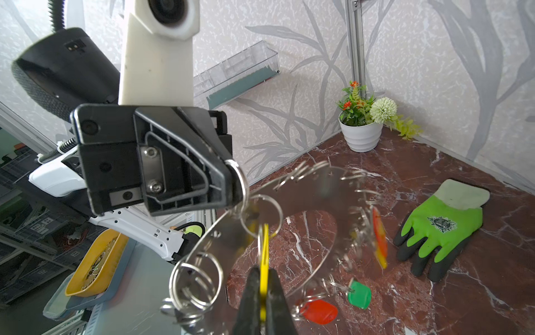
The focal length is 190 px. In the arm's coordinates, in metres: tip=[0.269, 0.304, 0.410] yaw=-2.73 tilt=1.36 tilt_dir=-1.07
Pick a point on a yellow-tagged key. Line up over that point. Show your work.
Yellow-tagged key: pixel (263, 255)
Going straight down, the gripper lands: below the image
Error right in the image ≈ 0.007 m
Error up in the image ≈ 0.003 m
Image right, in the arm's axes = (cos(yaw), sin(yaw)) = (cos(-2.73), sin(-2.73)) = (-0.916, -0.400)
Image up, in the arm's axes = (-sin(yaw), cos(yaw)) = (0.400, -0.916)
Move = error right × image right + error up × image up = 0.007 × (-0.916, -0.400) + 0.003 × (0.400, -0.916) = (-0.005, -0.006) m
New position = tip + move = (0.269, 0.304) + (-0.005, -0.006) = (0.264, 0.298) m
Distance to move = √((-0.005)² + (-0.006)²) = 0.008 m
Lined up before moving (within 0.02 m)? 0.008 < 0.02, so yes
